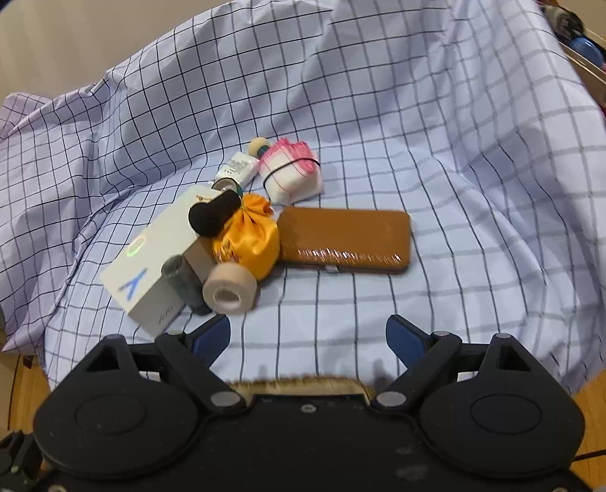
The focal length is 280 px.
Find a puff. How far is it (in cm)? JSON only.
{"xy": [214, 214], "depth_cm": 27.1}
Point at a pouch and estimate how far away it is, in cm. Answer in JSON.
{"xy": [250, 238], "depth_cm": 26.8}
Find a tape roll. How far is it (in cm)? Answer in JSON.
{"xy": [229, 287], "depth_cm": 25.1}
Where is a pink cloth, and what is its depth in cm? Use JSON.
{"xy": [292, 170], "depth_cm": 34.8}
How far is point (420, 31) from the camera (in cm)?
30.5
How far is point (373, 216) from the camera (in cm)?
30.6
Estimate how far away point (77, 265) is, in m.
0.367
